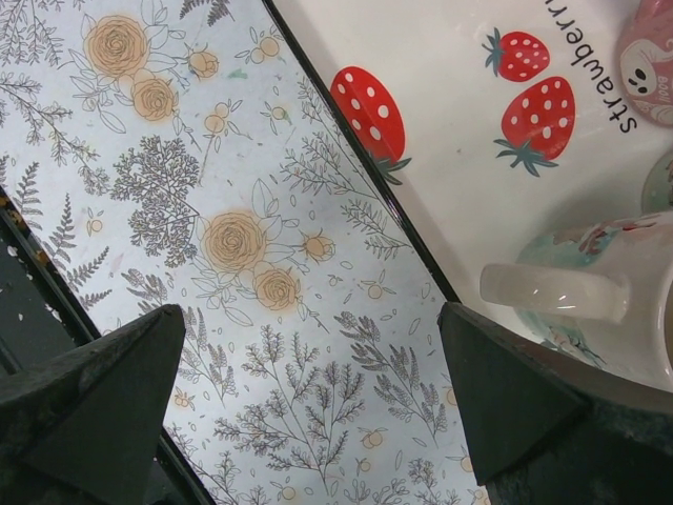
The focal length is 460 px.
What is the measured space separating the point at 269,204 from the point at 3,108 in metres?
0.184

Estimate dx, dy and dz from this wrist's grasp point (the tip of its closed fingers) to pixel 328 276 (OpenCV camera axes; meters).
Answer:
(0.003, -0.004, 0.151)

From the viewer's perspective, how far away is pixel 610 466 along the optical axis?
6.6 centimetres

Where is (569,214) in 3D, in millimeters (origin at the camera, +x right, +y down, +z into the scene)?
(153, -25, 306)

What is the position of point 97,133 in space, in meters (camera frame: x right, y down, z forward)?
(-0.156, -0.078, 0.288)

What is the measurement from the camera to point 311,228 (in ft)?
0.978

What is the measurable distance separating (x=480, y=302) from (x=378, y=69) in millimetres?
165

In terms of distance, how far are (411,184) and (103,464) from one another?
0.803 ft

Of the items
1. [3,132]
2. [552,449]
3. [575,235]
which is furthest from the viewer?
[3,132]

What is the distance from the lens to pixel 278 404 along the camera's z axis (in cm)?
30.1

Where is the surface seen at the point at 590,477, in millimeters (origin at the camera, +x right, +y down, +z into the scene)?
(39, 34, 71)

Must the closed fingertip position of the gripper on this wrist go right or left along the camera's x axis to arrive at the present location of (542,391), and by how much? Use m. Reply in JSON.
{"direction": "right", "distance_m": 0.046}

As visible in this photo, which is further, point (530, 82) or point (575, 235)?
point (530, 82)

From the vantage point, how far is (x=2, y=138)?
28.4 centimetres

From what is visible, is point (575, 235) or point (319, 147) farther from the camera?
point (319, 147)

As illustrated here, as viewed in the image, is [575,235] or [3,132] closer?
[575,235]

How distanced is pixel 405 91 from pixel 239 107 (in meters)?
0.108

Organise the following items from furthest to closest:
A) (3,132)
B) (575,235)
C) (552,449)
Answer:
(3,132) > (575,235) > (552,449)

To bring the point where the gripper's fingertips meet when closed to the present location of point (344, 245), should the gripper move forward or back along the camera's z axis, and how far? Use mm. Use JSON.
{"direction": "forward", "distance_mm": 151}

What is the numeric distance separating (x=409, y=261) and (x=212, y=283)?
5.12 inches

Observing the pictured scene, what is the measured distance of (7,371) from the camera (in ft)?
0.944

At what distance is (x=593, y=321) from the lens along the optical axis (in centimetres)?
20.2

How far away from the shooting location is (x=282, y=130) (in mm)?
295

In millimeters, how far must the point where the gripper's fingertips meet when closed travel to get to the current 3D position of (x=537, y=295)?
96

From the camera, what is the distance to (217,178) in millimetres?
293

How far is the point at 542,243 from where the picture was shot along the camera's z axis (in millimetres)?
284

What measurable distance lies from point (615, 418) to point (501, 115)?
26.9 centimetres
